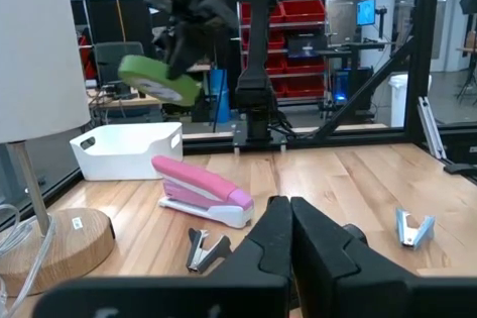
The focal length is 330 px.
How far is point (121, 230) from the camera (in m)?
0.465
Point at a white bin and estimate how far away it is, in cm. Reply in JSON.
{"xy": [105, 165], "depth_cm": 61.5}
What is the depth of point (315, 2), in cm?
475.6
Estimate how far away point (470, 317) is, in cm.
3.7
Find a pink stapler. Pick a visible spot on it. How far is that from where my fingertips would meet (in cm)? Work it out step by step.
Where the fingertips would meet: pixel (292, 214), depth ≈ 11.0 cm
Pink stapler: pixel (204, 195), depth ≈ 47.3 cm
Ahead = object depth - fingertip depth = 47.3 - 11.0 = 36.3 cm
Right of the fingertips ≈ -9.4 cm
Down from the fingertips ≈ 3.5 cm
Distance = √(ahead² + right² + down²) = √(36.3² + (-9.4)² + 3.5²) = 37.7 cm
